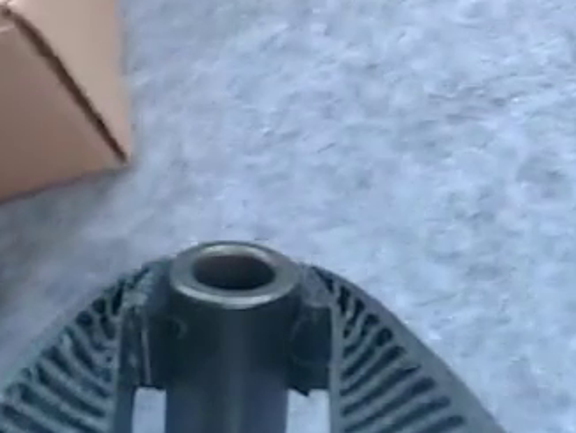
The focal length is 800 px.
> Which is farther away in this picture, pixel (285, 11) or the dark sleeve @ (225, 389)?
pixel (285, 11)
